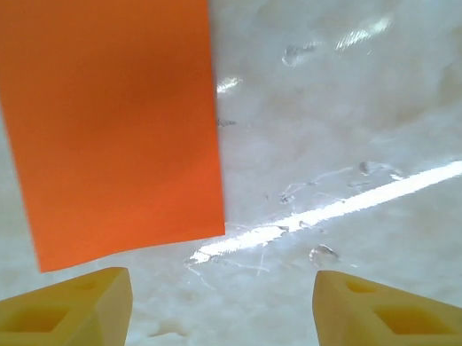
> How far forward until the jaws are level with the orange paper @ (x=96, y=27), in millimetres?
122 millimetres forward.
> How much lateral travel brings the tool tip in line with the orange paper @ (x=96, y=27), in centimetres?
Around 6.6 centimetres left.
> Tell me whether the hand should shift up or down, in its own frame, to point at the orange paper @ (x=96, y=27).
You'd move up.
